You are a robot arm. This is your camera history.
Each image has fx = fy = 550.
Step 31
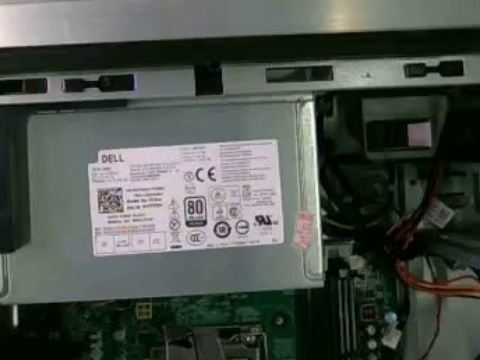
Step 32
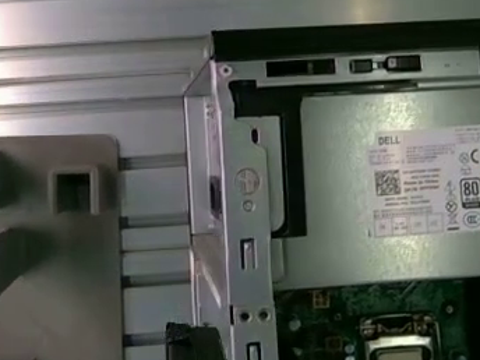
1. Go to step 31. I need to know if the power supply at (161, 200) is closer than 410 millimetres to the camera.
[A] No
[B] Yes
[B] Yes
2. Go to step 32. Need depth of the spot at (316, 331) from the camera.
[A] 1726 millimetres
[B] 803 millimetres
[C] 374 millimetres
[C] 374 millimetres
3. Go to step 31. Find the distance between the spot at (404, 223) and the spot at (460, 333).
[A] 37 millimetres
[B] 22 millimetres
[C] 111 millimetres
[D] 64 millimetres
[C] 111 millimetres
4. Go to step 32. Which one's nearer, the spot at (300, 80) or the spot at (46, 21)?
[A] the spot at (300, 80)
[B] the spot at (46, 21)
[A] the spot at (300, 80)
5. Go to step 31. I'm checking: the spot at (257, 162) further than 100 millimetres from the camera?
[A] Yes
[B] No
[A] Yes
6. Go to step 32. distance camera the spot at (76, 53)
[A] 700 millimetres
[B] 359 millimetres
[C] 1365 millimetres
[B] 359 millimetres
